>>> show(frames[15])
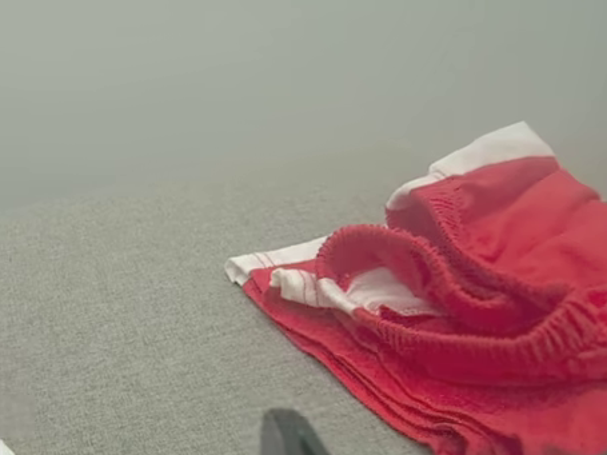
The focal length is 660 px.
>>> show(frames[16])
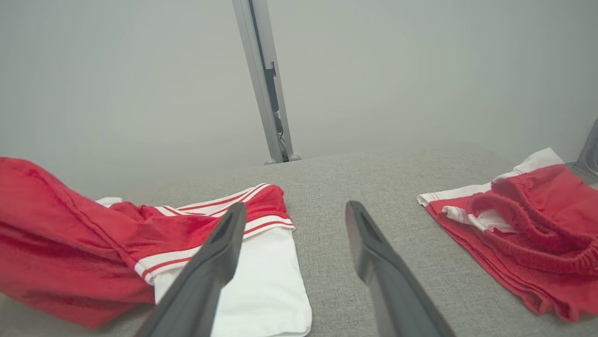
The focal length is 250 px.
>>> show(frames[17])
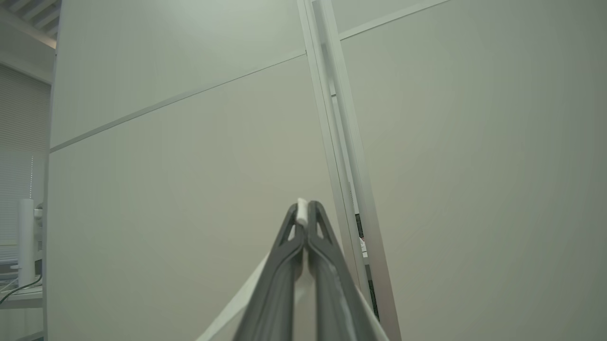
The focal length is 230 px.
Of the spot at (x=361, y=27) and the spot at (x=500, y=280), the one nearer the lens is the spot at (x=500, y=280).
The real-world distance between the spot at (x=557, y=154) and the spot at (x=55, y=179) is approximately 120.1 cm.
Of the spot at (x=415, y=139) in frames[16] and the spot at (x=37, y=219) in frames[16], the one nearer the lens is the spot at (x=37, y=219) in frames[16].
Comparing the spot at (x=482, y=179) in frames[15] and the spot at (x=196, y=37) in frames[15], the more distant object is the spot at (x=196, y=37) in frames[15].
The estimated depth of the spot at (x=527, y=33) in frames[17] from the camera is 39.1 cm.
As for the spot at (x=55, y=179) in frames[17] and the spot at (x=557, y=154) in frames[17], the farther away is the spot at (x=55, y=179) in frames[17].
